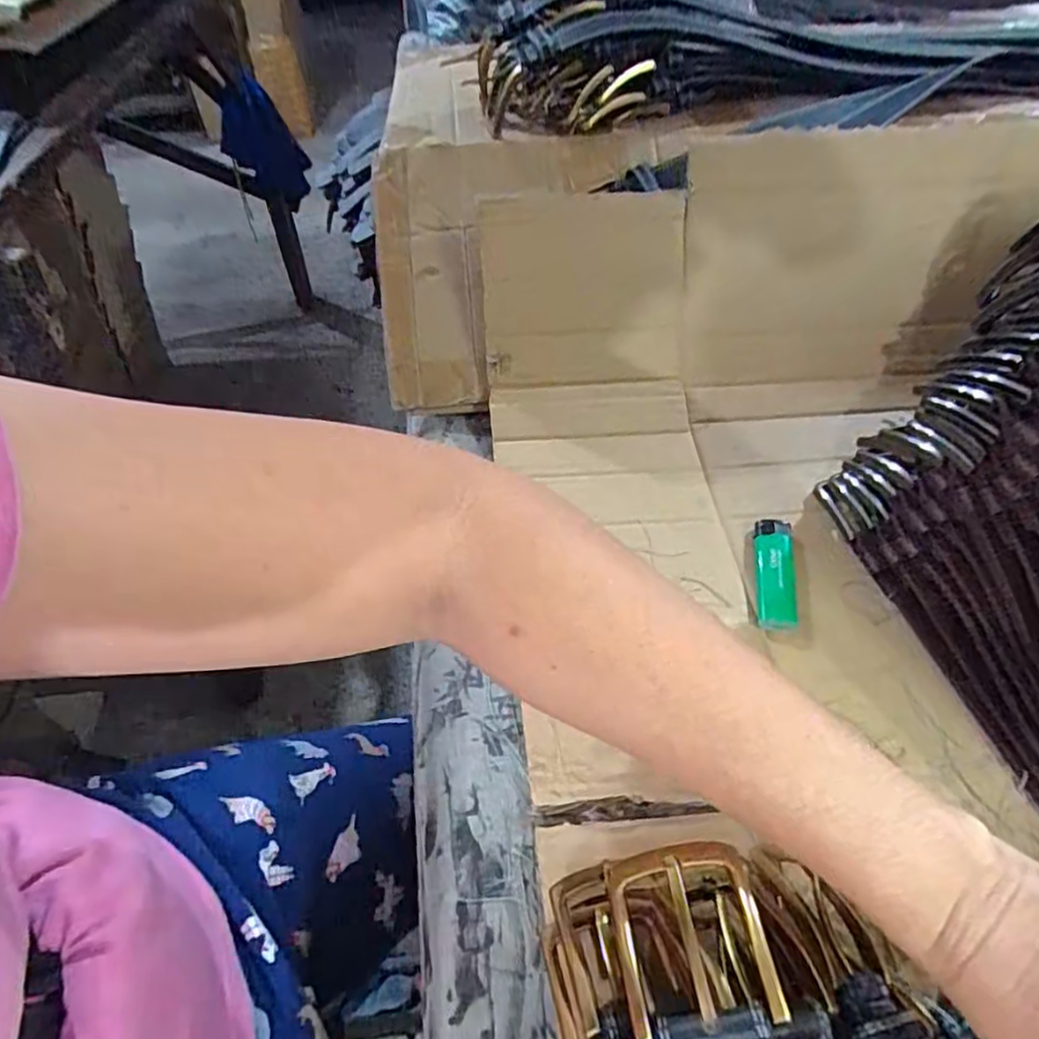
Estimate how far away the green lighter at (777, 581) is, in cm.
41.6
